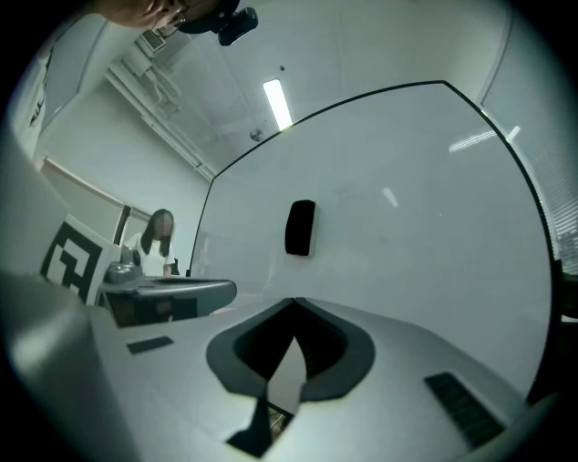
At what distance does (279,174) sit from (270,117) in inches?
86.69

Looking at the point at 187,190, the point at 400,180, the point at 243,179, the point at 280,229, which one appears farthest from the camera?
the point at 187,190

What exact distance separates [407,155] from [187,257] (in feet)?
8.943

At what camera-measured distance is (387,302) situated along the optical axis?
0.167 meters

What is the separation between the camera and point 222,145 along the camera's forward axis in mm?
2307

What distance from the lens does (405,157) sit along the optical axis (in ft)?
0.666

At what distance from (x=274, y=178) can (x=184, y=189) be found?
7.973 feet

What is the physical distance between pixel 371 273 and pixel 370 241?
0.172ft

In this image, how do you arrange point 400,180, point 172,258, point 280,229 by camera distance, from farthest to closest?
1. point 172,258
2. point 280,229
3. point 400,180

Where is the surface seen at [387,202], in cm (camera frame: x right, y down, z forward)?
(17.3, -5.0, 20.8)

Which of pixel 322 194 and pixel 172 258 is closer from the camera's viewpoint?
pixel 322 194

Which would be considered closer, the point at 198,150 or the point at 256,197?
the point at 256,197

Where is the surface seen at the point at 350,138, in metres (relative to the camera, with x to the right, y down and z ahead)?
(0.151, -0.228, 0.286)

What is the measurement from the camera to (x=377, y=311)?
0.171 m

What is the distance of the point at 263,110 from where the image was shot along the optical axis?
5.634ft

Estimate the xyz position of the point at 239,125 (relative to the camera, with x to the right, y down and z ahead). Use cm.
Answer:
(-85.1, -180.0, 193.7)

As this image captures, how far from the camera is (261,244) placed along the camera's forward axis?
0.350 metres

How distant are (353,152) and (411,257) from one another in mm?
248

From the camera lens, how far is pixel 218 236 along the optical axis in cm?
49.8

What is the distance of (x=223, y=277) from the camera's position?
40.7cm

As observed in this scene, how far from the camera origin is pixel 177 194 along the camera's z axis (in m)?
1.884

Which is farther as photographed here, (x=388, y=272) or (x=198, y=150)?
(x=198, y=150)

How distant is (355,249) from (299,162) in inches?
10.85
